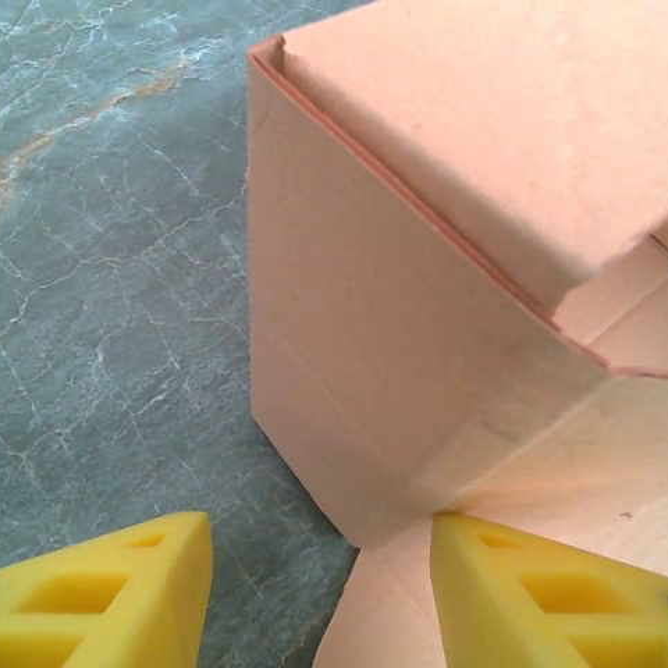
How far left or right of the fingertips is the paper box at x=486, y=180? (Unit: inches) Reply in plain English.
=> I need to move sideways to line up with the paper box at x=486, y=180, and the move is 0.6in right.
